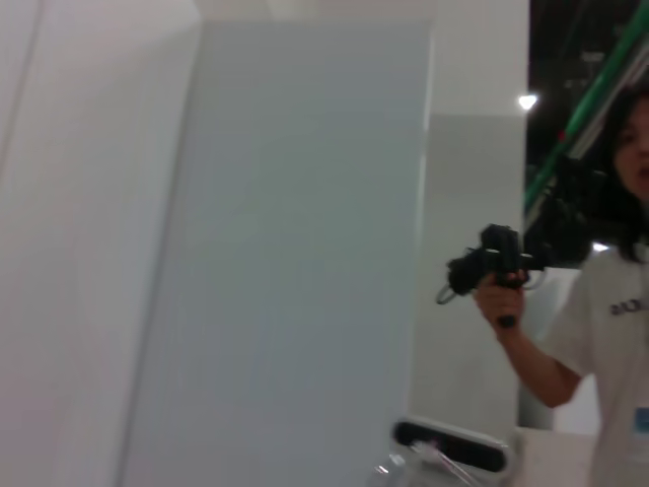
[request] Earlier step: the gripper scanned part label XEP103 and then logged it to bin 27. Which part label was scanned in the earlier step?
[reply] Part label XEP103
[request] Estimate the camera's range to pixel (212, 32). Give it in cm.
[reply] 104.0
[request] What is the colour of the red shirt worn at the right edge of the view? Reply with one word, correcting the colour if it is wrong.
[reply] White
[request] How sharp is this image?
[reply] The image is soft and blurry, with few crisp edges.
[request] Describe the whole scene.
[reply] Large pale panels fill most of the view. On the right, a partly visible person with long dark hair holds up a black handheld device with a grip. Behind them is a dark area with bright lights and a green diagonal beam, and a rounded pale object with a dark strip sits near the bottom.
